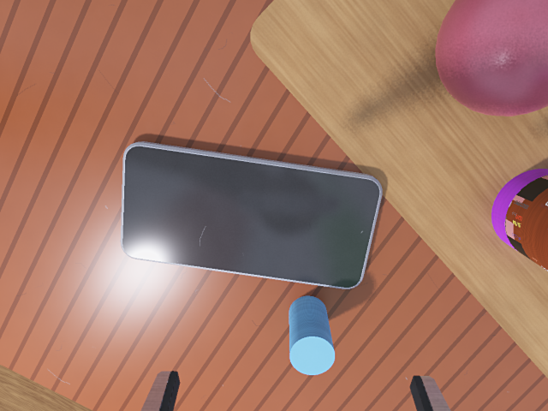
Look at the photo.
Which side would I find the phone on relative to my fingers, left or right? -> left
Does the end effector need a leftward or rightward shift to align with the cylinder? -> right
How far ahead, along the approach direction, is the phone from the gripper fingers? (Unit: cm) -> 11.3
fingertips to the ball under 8cm? -> no
